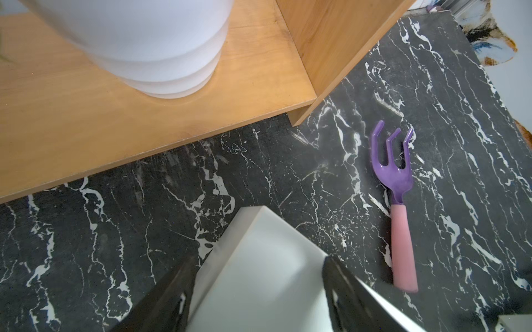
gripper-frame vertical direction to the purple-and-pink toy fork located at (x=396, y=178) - down
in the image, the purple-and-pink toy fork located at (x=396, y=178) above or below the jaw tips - above
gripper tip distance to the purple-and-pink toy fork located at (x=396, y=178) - 0.263 m
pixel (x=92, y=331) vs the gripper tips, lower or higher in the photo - lower
